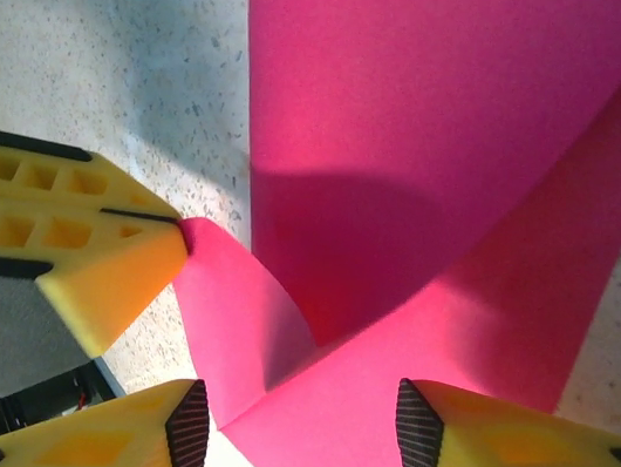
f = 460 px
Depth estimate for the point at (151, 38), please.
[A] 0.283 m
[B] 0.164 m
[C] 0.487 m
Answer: [B] 0.164 m
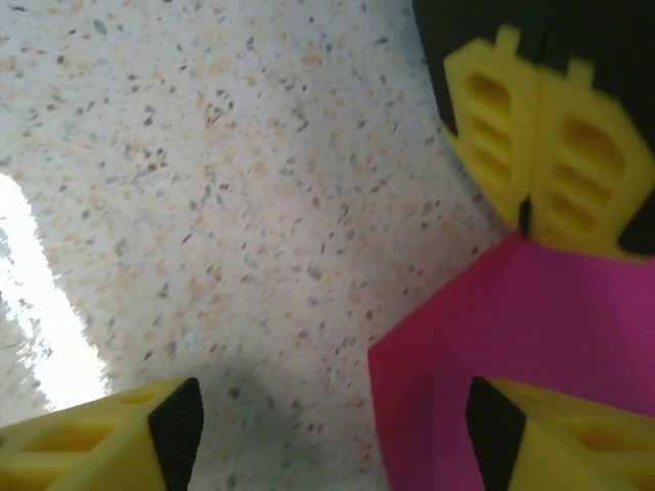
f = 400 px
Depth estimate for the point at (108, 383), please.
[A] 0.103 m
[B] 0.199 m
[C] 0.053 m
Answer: [A] 0.103 m
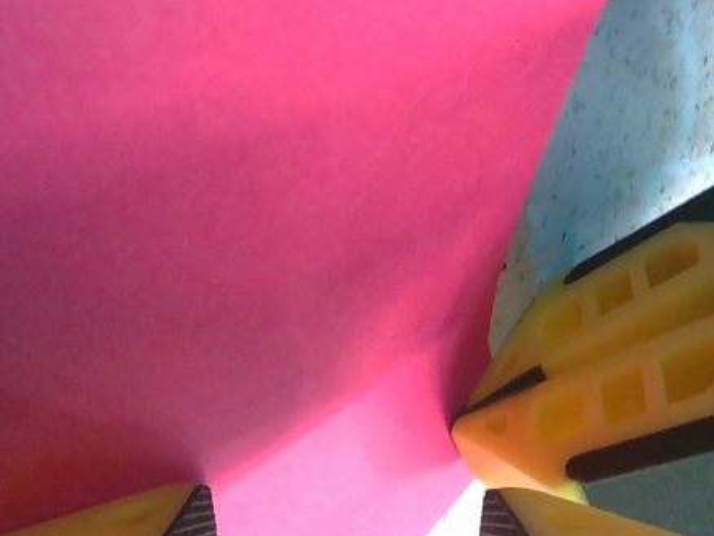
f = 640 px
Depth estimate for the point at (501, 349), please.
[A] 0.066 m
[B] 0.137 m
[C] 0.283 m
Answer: [B] 0.137 m
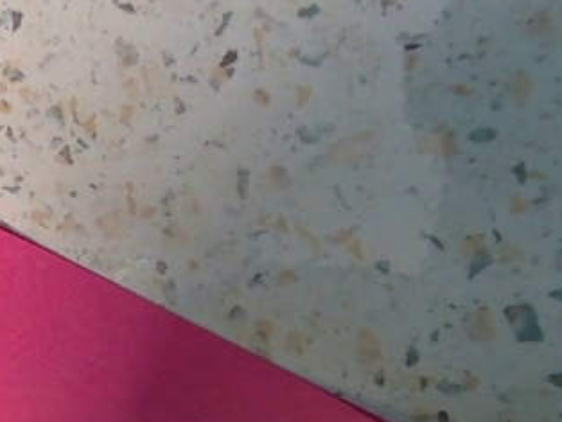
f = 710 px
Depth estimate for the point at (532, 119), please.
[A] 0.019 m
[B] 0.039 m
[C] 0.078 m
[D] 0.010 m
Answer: [C] 0.078 m
